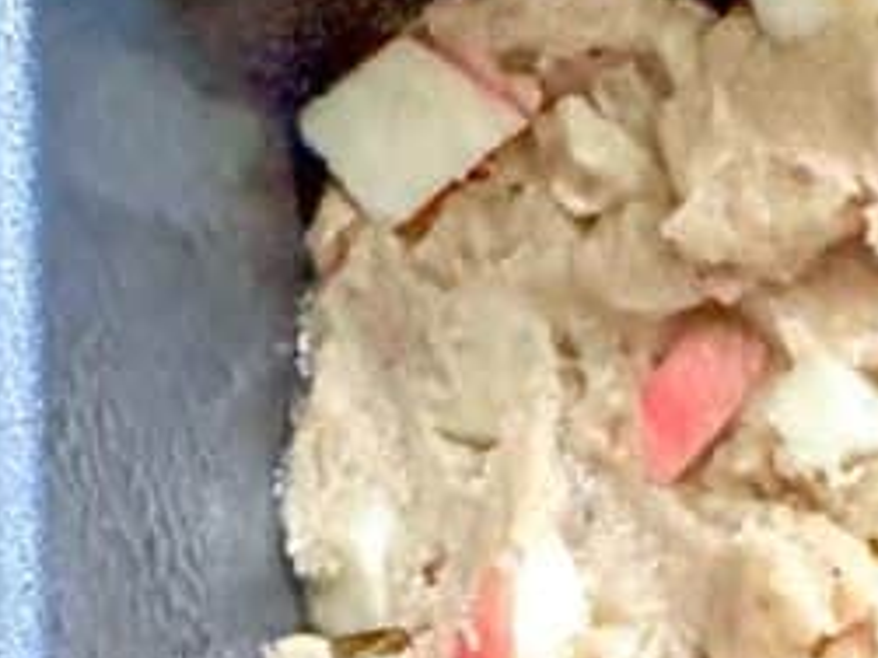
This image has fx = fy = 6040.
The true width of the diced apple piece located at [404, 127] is 0.013 m.
